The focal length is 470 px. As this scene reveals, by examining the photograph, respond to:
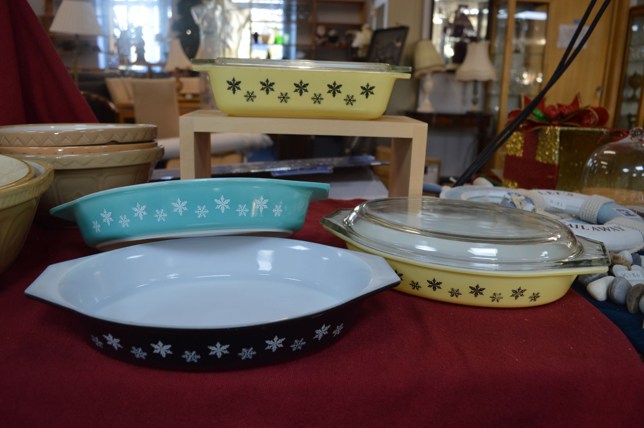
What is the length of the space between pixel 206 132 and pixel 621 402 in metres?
0.50

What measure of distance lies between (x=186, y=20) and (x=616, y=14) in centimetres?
454

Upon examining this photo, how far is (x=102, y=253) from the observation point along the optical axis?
0.38m

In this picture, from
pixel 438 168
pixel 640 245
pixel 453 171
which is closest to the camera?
pixel 640 245

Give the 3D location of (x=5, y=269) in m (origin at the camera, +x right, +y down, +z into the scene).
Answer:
(-0.27, 0.05, 0.40)

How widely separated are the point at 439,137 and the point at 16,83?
360 centimetres

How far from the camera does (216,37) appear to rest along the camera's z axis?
1.47 meters

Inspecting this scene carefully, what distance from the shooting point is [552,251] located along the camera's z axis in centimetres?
38

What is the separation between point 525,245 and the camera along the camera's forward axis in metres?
0.38

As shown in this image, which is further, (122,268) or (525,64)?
(525,64)

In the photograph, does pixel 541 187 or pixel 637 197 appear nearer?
pixel 637 197

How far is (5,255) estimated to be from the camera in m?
0.38

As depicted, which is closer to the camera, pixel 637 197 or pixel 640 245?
pixel 640 245

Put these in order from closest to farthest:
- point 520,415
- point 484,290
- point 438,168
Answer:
point 520,415
point 484,290
point 438,168

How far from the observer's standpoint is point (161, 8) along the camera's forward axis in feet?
18.6

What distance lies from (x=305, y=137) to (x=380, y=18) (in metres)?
1.27

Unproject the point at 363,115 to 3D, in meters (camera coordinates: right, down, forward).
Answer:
(0.05, -0.12, 0.57)

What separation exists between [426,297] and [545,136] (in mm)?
748

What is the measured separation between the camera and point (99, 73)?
15.9 ft

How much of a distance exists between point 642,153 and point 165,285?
72 cm

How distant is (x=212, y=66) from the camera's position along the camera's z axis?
53 centimetres

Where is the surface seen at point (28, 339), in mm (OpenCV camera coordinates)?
(-204, 87, 324)

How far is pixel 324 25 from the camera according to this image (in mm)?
5246
